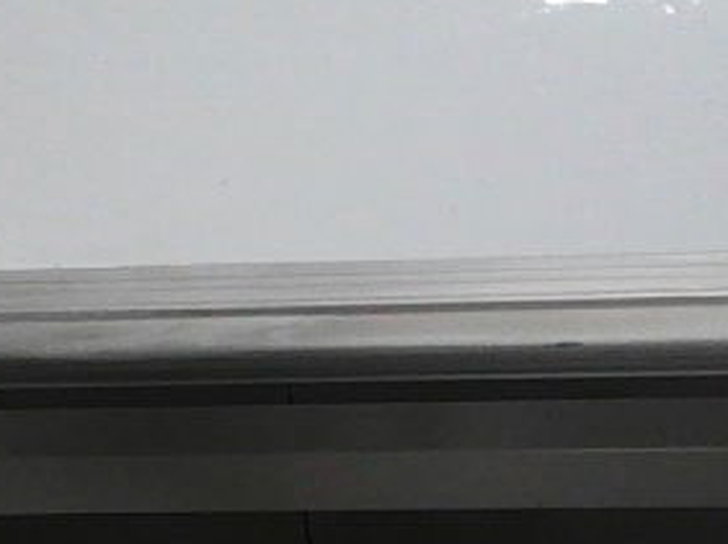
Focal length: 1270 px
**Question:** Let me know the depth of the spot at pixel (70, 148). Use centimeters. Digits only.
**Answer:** 25.8

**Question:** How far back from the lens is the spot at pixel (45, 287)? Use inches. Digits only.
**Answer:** 9.9

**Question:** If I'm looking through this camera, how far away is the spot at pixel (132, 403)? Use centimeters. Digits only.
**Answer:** 25.1

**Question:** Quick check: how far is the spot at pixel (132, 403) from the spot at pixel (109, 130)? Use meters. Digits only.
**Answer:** 0.055

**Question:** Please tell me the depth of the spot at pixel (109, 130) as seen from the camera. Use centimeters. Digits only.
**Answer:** 25.8

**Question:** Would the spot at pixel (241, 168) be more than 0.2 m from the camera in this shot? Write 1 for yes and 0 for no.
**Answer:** 1

